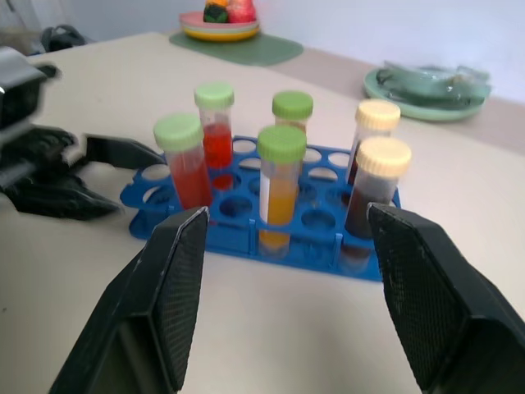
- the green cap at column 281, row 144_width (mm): 33
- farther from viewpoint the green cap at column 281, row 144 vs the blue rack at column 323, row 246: blue rack
